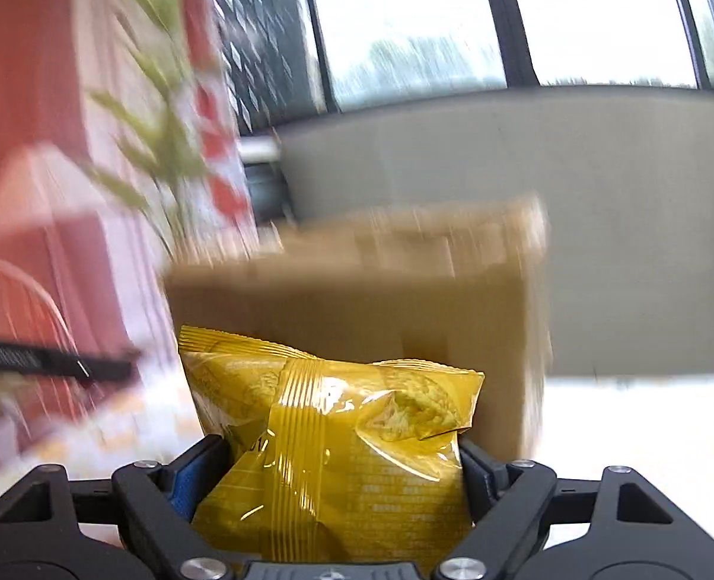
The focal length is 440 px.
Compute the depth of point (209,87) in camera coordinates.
~85.7 cm
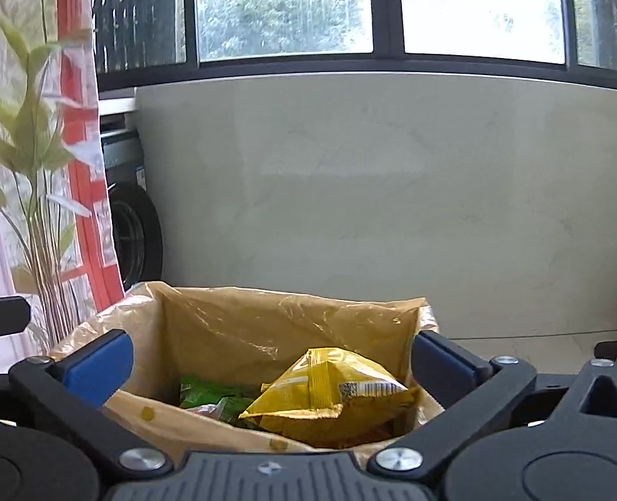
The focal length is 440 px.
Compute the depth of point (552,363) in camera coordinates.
~140.0 cm
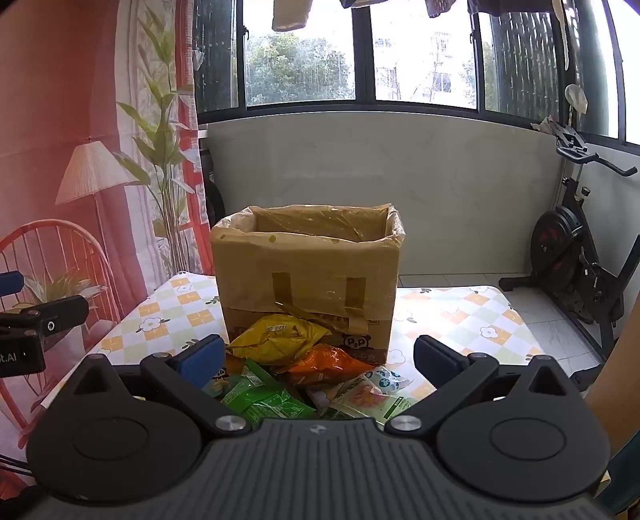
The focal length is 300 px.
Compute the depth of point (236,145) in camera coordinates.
~154.6 cm
